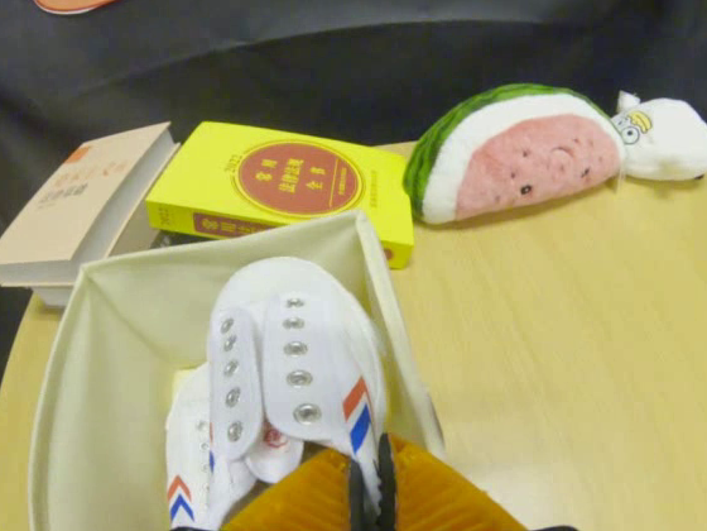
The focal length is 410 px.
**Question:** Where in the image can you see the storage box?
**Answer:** 94,402

